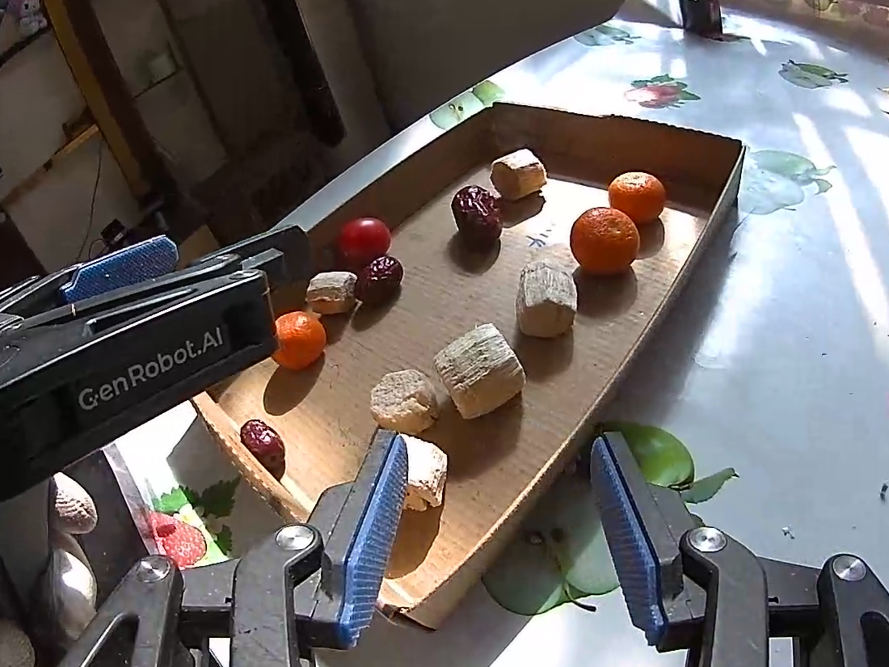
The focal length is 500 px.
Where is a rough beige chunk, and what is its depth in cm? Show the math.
Location: (478, 366)
Opposite edges: (460, 337), (500, 405)
Apparent span = sqrt((500 - 460)**2 + (405 - 337)**2) = 79 px
Real span ~ 3.1 cm
Distance = focal length * real span / apparent span = 500 * 3.1 / 79 = 19.6 cm
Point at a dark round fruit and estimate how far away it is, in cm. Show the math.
Location: (380, 278)
Opposite edges: (371, 304), (387, 256)
Apparent span = sqrt((387 - 371)**2 + (304 - 256)**2) = 51 px
Real span ~ 2.9 cm
Distance = focal length * real span / apparent span = 500 * 2.9 / 51 = 28.4 cm
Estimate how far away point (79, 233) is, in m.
1.371
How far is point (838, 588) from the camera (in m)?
0.057
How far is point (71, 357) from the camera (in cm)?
6.2
